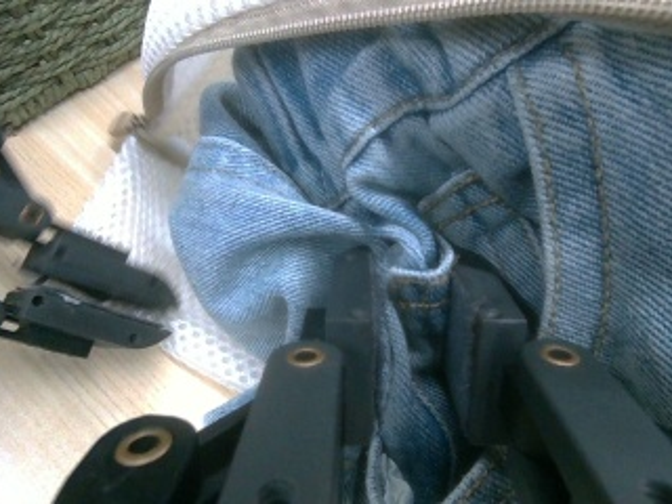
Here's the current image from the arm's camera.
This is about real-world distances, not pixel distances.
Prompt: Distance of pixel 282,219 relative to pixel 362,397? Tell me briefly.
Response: The distance is about 0.038m.

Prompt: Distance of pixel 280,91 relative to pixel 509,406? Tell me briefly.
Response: The distance is about 0.075m.

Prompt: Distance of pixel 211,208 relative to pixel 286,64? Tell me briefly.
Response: The distance is about 0.033m.

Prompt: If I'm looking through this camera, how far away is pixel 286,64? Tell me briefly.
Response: I'd estimate 0.094m.

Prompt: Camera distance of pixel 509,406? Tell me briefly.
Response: I'd estimate 0.069m.

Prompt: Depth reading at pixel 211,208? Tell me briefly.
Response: It's roughly 0.095m from the lens.

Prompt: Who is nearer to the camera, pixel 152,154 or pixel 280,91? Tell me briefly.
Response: I'd say pixel 280,91.

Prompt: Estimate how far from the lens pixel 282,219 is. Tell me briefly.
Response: 0.090m, roughly.

